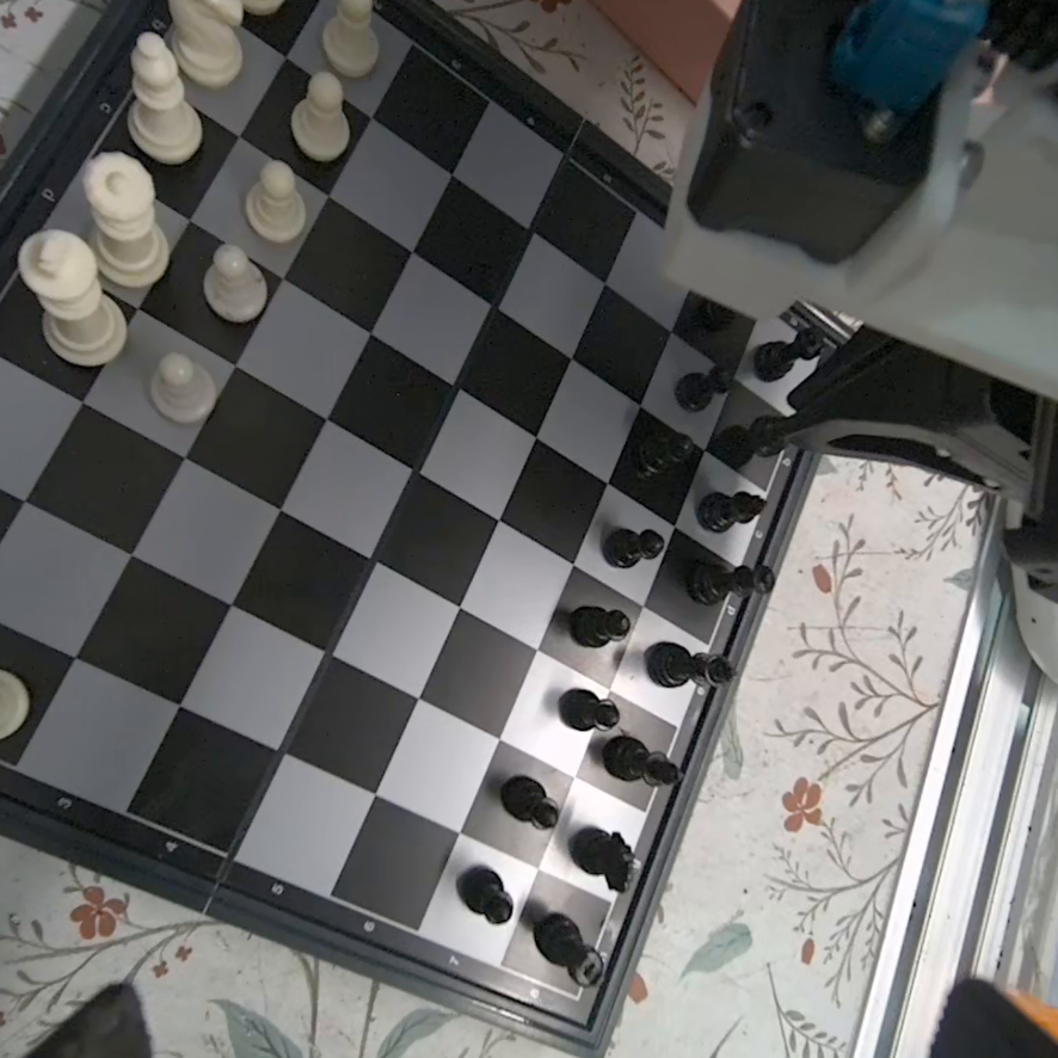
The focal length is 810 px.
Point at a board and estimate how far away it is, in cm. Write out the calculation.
Position in the image: (272, 595)
Edge pixels: (128, 883), (462, 34)
Size in the image = sqrt((462 - 128)^2 + (883 - 34)^2) = 912 px
Physical size: about 24.6 cm
Depth = focal length * physical size / size in the image = 810 * 24.6 / 912 = 21.8 cm
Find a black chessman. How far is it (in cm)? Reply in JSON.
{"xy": [598, 849], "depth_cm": 24.1}
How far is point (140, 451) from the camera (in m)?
0.211
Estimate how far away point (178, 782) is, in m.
0.209
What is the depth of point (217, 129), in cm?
22.3
